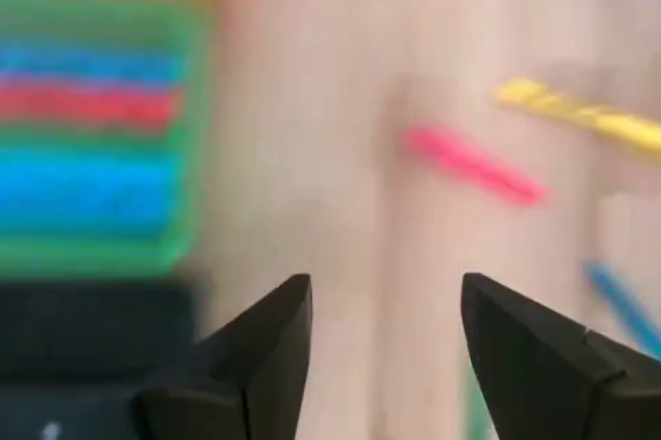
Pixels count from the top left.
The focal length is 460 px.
Operator: Is the yellow marker at <524, 94> within a 17 inches straight-line reach from the fingertips of the gripper?
Robot: Yes
Operator: Can you say whether moving the gripper left would take it away from the pink marker at <434, 142>?
Robot: Yes
